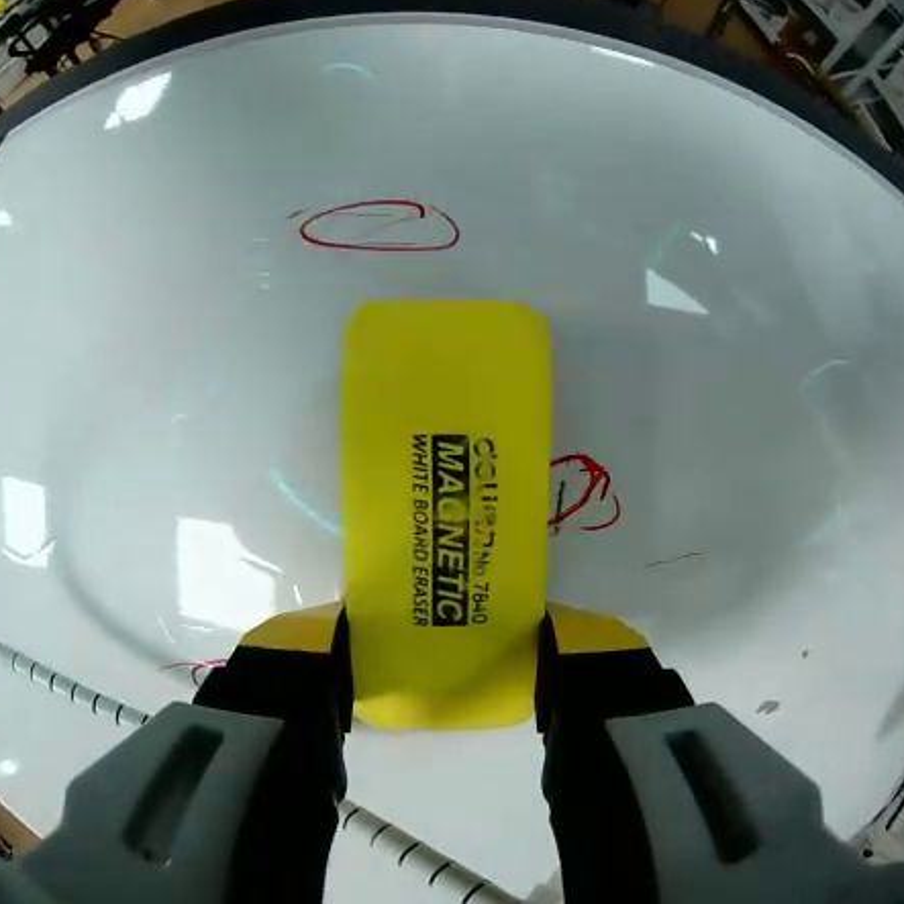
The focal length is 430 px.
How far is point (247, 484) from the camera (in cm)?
12.4
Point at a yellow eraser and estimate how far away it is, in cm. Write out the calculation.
Location: (443, 378)
Edges: (343, 514), (545, 514)
Span in pixels = 545 - 343 = 202 px
Actual span ~ 4.2 cm
Depth = focal length * actual span / span in pixels = 430 * 4.2 / 202 = 8.9 cm
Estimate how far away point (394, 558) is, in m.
0.085
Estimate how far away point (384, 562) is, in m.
0.085
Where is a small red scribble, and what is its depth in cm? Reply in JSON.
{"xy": [417, 221], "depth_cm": 13.5}
